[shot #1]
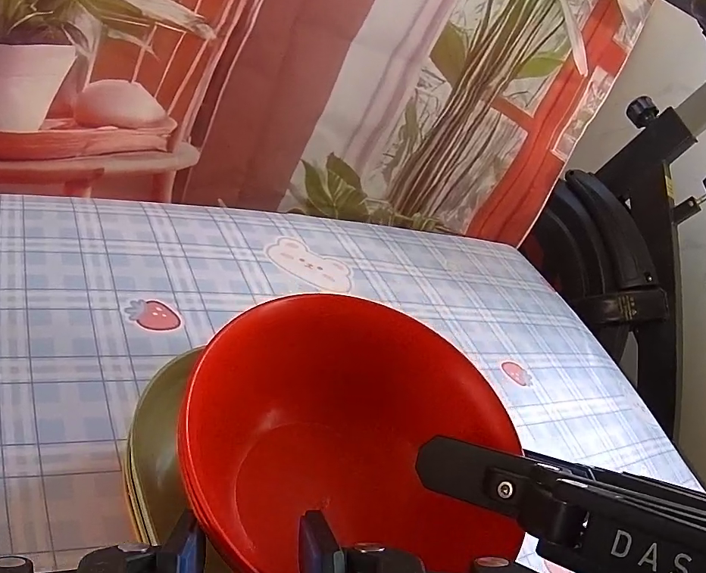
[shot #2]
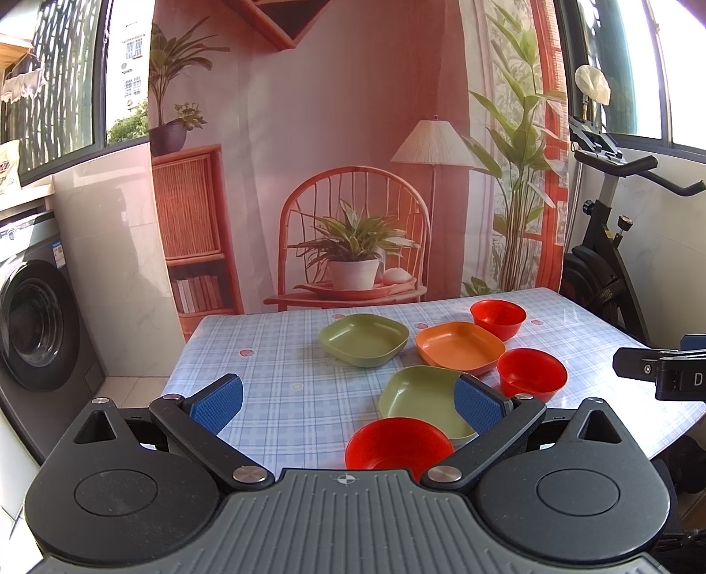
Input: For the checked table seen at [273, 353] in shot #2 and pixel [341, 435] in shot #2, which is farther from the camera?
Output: The checked table seen at [273, 353] in shot #2
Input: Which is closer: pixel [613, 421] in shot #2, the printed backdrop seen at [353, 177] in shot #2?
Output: Pixel [613, 421] in shot #2
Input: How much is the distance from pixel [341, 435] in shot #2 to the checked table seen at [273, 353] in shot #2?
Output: 0.226 meters
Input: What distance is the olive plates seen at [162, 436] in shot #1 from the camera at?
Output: 0.170 meters
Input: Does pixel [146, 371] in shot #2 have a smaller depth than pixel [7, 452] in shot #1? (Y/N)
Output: N
